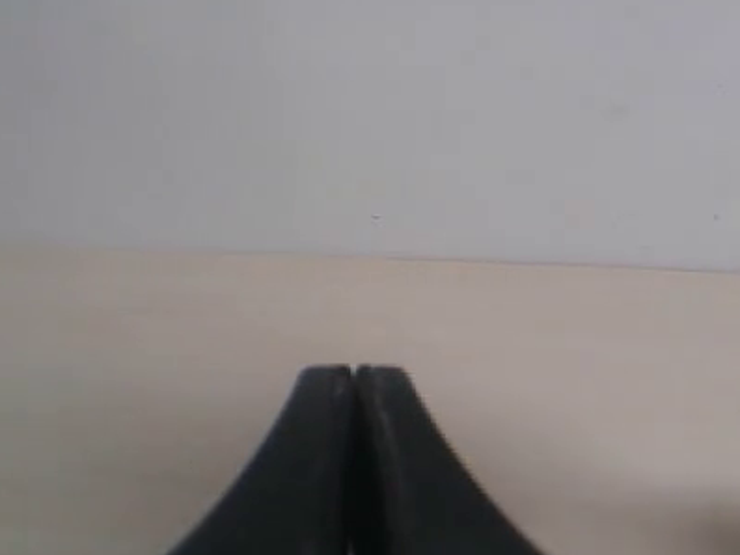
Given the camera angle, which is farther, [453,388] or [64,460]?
[453,388]

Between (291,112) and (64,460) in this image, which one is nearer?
(64,460)

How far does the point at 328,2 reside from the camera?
62.2cm

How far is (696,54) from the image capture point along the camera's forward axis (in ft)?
2.046

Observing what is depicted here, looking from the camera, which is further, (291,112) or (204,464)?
(291,112)

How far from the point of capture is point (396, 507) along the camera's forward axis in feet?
0.279

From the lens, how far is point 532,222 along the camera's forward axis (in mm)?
688

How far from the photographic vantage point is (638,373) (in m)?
0.563

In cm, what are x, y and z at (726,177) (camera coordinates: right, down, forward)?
(25.5, -7.2, 66.2)

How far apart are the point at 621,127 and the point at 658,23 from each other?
7.7 cm

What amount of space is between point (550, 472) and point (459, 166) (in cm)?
26.4

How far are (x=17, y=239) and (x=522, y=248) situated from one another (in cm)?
39.5

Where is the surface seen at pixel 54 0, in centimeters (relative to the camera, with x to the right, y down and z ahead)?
(-22.3, -19.6, 63.3)

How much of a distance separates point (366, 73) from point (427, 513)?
0.584 meters

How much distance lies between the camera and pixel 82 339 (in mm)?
595

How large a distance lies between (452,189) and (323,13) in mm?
160

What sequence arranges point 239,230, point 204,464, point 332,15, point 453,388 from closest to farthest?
point 204,464 < point 453,388 < point 332,15 < point 239,230

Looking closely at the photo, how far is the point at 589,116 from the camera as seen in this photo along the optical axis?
649 millimetres

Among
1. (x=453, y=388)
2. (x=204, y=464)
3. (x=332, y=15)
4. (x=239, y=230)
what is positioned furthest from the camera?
(x=239, y=230)

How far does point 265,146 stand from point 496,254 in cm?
19.3

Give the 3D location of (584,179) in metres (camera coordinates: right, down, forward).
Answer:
(0.156, -0.072, 0.669)

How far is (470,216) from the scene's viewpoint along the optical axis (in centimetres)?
68.8

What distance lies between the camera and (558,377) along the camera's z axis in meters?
0.559
